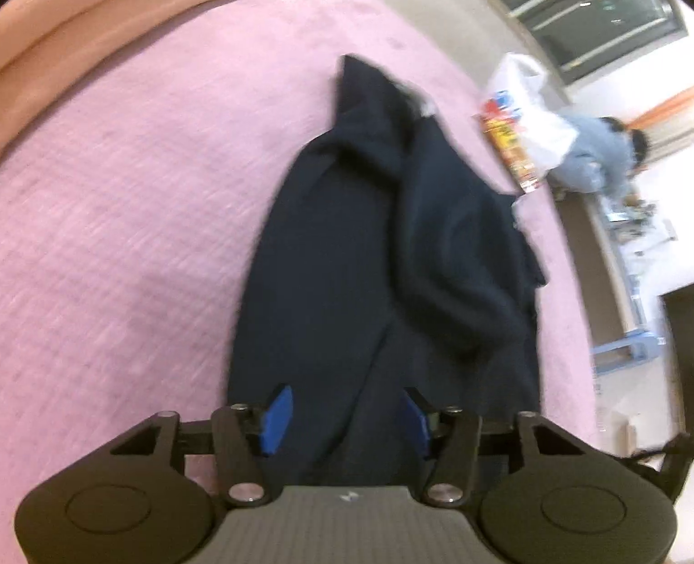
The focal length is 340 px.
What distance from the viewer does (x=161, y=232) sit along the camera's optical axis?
0.158 metres

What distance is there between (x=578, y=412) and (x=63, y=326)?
775mm

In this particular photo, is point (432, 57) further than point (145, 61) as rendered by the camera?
Yes

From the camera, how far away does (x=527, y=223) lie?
67.1 cm

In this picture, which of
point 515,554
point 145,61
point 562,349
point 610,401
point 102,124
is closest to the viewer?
point 515,554

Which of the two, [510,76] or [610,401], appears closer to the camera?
[510,76]

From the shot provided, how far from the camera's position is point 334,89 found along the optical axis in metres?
0.333

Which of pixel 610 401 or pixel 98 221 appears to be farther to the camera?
pixel 610 401

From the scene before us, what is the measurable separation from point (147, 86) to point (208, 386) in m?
0.206

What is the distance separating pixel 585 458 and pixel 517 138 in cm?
90.8

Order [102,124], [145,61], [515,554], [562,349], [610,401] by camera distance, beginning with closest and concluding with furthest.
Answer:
[515,554]
[102,124]
[145,61]
[562,349]
[610,401]

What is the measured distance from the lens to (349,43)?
0.429 metres

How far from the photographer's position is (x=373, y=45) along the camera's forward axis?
0.496m

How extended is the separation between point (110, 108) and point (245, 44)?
17.3cm

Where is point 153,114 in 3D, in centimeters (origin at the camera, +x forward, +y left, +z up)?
(17.6, 12.6, 11.3)

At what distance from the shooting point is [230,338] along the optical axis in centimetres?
16.5

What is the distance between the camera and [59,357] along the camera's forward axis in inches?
4.09

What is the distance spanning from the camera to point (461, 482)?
5.9 centimetres

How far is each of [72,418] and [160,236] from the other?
0.100 metres

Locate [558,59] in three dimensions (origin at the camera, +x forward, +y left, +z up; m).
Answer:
(1.500, -1.325, 1.472)

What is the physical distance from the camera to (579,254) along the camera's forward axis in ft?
5.635

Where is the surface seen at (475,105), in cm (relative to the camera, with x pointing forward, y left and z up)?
(81.7, -35.5, 50.6)

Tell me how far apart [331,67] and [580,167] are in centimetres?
149.4
